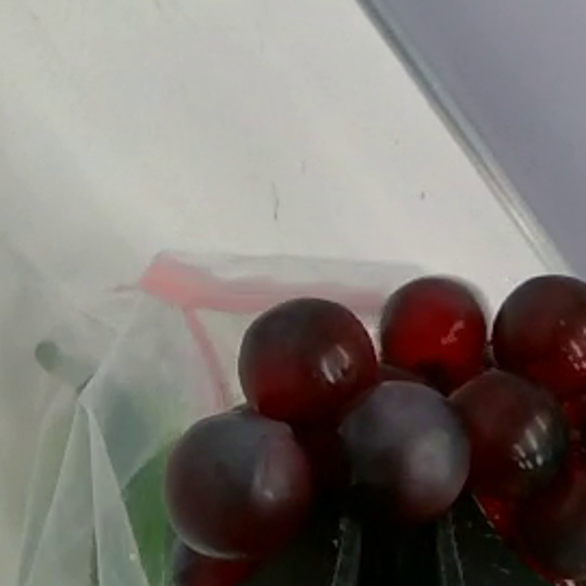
One of the grapes: how wide? (Unit: cm) Tell me briefly. Answer: Somewhere near 1.9 cm.
Give me the range from the camera to the grapes. (Unit: cm) Answer in a sentence. Answer: The camera is 11.6 cm from the grapes.
